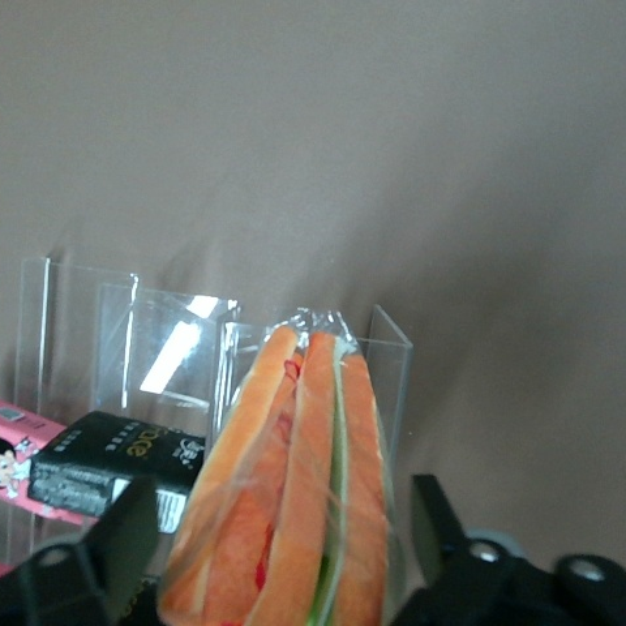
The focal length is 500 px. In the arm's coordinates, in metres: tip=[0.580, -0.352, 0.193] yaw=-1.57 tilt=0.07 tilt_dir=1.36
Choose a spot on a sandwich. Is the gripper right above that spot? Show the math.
Sandwich: pixel (301, 496)
Where the gripper would land: (288, 486)
Gap right in the picture ≈ 0.007 m
Gap up in the picture ≈ 0.008 m
Picture right, in the arm's axes = (cos(yaw), sin(yaw)) = (cos(-1.57), sin(-1.57)) = (0.001, -1.000)
Picture up, in the arm's axes = (-sin(yaw), cos(yaw)) = (1.000, 0.001)
Move = gap right × picture right + gap up × picture up = 0.007 × (0.001, -1.000) + 0.008 × (1.000, 0.001) = (0.008, -0.007) m
Target = tip + move = (0.580, -0.352) + (0.008, -0.007) = (0.588, -0.359) m
Distance to move = √(0.008² + (-0.007)²) = 0.011 m
Lined up (within 0.02 m)? 0.011 < 0.02, so yes
